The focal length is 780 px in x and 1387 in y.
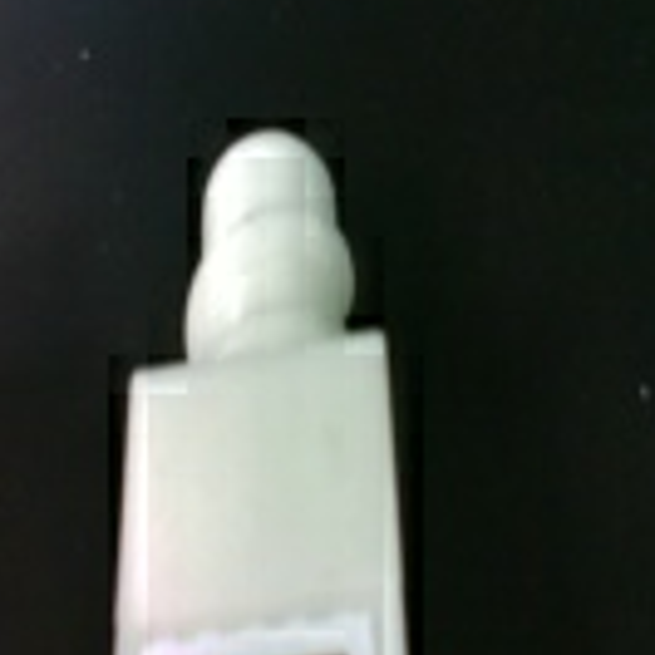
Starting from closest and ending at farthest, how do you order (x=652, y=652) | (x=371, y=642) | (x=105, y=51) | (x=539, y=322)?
(x=371, y=642) < (x=652, y=652) < (x=539, y=322) < (x=105, y=51)

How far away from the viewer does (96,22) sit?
0.527 feet

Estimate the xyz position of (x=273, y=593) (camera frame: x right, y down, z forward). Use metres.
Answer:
(-0.006, 0.016, 0.082)

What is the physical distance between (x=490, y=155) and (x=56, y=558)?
0.083 metres

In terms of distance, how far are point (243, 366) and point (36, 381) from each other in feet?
0.179

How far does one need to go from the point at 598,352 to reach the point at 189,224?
0.071 metres

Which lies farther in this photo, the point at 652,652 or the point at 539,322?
the point at 539,322

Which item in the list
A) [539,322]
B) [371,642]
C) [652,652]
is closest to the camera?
[371,642]

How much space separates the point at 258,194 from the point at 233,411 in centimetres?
2.5

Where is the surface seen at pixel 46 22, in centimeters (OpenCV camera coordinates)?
(-5.8, -3.5, 16.2)

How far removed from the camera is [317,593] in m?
0.081

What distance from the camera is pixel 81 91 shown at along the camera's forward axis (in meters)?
0.154

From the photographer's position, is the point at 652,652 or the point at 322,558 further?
the point at 652,652

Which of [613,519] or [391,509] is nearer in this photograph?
[391,509]

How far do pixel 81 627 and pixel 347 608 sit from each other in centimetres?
5.2

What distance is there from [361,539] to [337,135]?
0.228ft

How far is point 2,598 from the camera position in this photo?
116mm

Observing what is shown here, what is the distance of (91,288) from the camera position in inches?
5.37

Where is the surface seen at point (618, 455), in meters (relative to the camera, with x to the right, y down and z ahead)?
(0.044, 0.011, 0.118)

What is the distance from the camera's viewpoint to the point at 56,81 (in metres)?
0.155

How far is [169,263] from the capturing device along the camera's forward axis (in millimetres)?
137

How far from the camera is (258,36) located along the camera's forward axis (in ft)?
0.510

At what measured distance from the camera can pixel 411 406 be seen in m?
0.124
